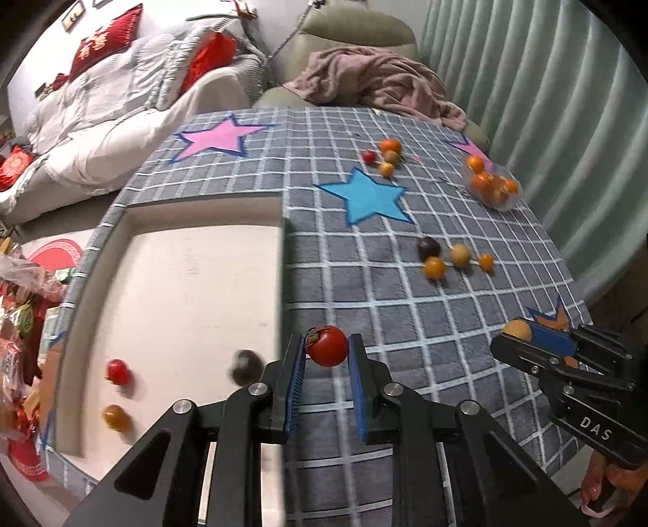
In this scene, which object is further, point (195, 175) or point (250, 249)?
point (195, 175)

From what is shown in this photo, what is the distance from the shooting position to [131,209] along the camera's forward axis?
230mm

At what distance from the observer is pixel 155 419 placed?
5.41 inches

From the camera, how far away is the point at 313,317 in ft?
0.682

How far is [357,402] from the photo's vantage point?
0.080m

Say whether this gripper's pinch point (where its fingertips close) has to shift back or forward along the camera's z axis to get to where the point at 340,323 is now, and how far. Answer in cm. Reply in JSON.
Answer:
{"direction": "forward", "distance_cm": 7.7}

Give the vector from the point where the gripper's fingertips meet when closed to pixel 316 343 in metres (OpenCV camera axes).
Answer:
(-0.005, -0.004, -0.019)

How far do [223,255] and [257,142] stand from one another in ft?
0.896

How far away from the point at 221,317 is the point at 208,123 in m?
0.497

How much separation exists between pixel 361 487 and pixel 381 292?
171 mm

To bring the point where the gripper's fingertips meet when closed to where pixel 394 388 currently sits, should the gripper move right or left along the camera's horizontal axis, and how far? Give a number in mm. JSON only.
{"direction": "right", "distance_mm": 24}

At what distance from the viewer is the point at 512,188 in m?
0.316

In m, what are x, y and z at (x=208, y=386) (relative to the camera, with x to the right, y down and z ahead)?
(-0.090, 0.083, 0.162)

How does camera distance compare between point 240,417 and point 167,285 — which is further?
point 167,285

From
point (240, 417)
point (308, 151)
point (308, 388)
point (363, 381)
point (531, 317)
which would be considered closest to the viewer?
point (240, 417)

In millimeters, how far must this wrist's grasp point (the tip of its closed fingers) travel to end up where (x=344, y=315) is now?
83

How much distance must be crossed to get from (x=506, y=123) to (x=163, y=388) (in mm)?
1230

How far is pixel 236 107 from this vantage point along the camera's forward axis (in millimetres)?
730

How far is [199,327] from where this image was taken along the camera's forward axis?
0.189 metres

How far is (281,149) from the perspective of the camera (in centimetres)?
37.4

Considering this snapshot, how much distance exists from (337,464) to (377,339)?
10.7 cm

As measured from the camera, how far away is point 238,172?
32.7cm

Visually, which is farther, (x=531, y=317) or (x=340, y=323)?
(x=531, y=317)

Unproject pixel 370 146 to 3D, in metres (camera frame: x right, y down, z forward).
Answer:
(0.081, -0.241, 0.412)

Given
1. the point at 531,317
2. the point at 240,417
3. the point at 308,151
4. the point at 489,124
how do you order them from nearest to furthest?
the point at 240,417 < the point at 531,317 < the point at 308,151 < the point at 489,124

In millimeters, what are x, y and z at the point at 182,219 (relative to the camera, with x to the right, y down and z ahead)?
(-169, -67, 252)

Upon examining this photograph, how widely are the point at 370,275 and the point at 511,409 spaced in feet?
0.657
